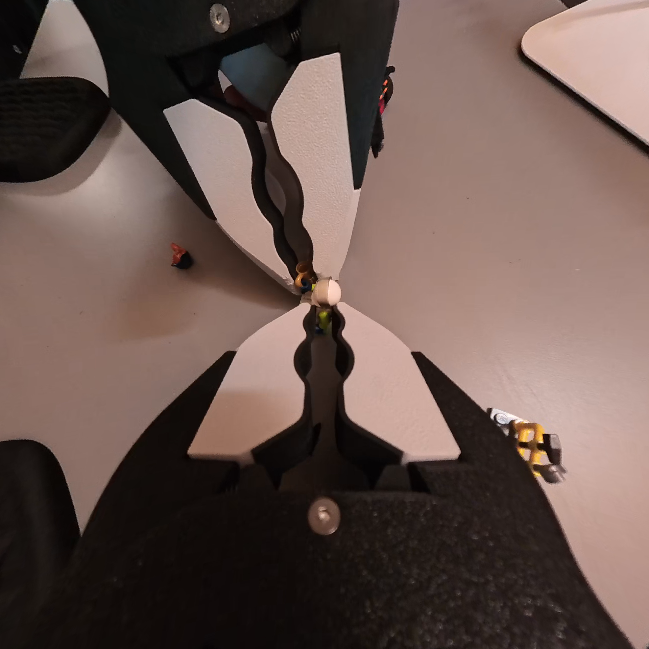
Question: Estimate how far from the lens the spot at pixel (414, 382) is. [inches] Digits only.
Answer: 3.3

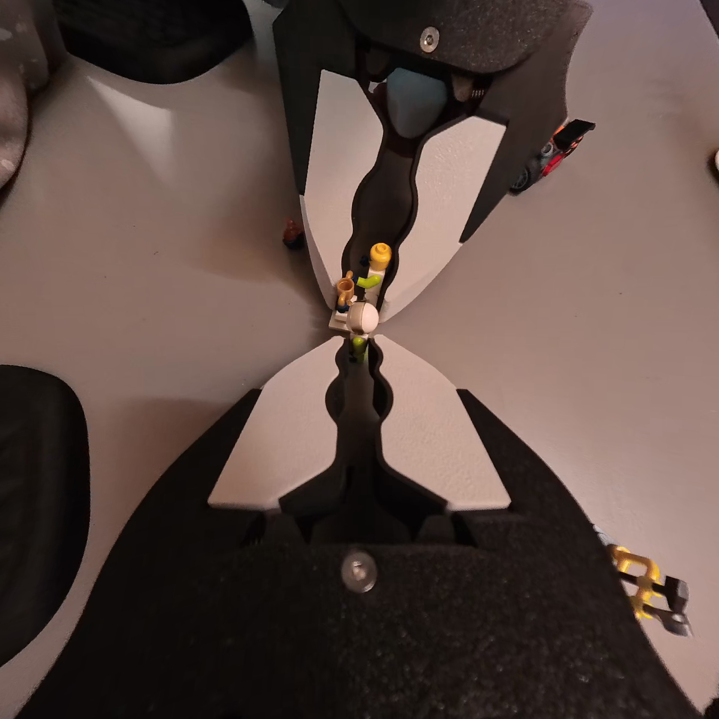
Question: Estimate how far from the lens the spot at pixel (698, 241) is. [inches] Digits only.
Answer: 7.6

